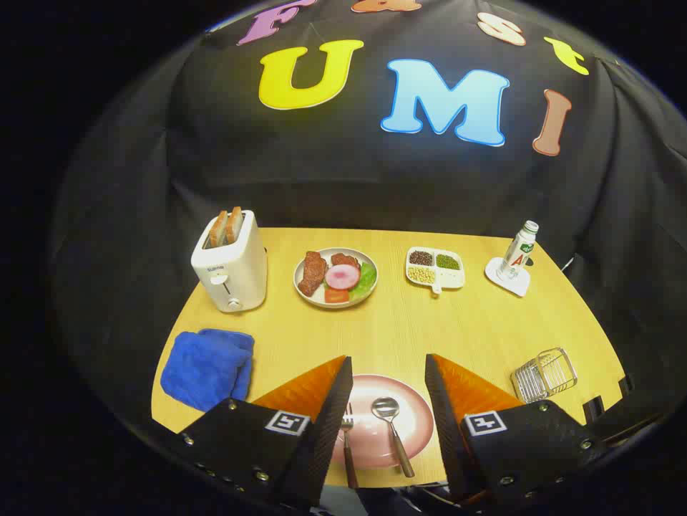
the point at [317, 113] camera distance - 53 centimetres.
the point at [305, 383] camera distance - 11 centimetres.
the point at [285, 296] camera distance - 55 centimetres.
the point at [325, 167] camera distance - 65 centimetres.
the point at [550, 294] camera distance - 49 centimetres.
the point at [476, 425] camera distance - 5 centimetres.
